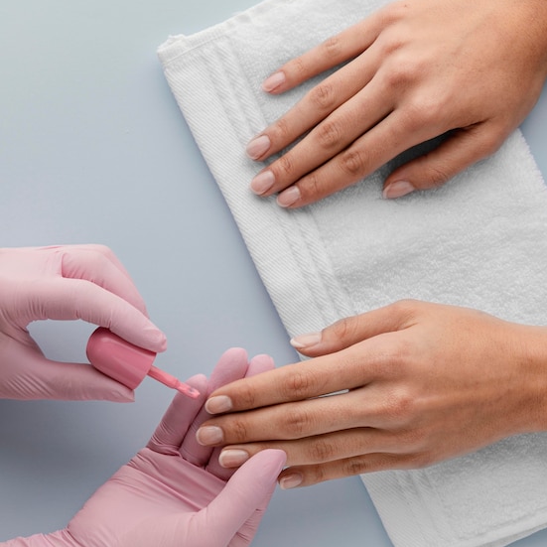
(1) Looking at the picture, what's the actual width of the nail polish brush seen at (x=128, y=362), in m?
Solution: Somewhere near 0.019 m.
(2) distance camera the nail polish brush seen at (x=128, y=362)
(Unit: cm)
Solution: Close to 50.6 cm.
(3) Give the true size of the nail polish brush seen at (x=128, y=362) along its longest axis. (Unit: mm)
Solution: Estimated 57 mm.
